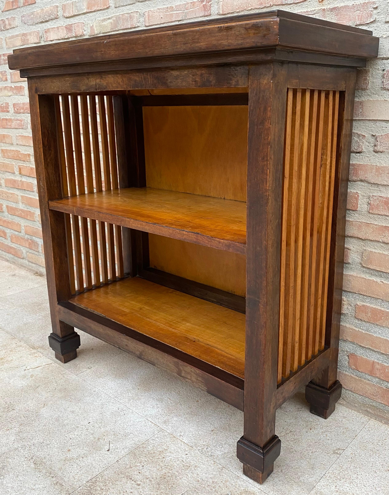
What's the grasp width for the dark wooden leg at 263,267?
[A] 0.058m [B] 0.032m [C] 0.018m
A
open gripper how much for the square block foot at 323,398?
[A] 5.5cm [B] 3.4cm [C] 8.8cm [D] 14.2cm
C
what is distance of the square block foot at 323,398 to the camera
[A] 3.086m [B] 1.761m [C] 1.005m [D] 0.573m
B
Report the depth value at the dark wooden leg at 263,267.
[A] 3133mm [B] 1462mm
B
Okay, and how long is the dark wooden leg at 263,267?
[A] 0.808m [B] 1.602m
A
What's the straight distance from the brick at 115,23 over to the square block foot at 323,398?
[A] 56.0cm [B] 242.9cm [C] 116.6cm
C
